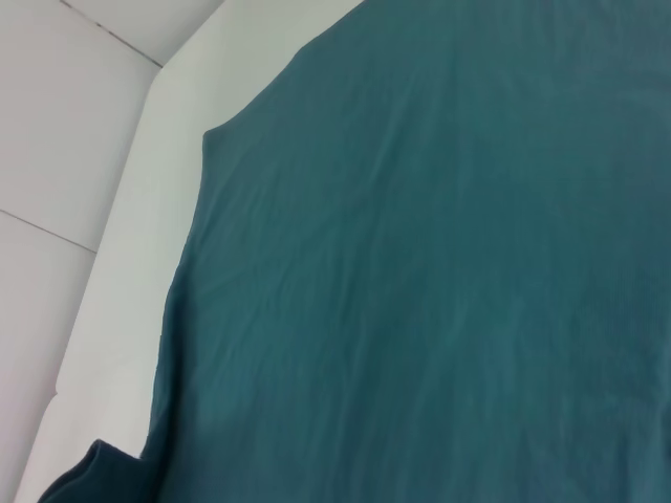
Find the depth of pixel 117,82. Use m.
approx. 1.053 meters
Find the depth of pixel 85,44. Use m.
approx. 1.032 meters
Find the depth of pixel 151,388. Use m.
approx. 0.608 meters
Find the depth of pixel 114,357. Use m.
approx. 0.710 meters
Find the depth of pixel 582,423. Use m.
approx. 0.268 meters
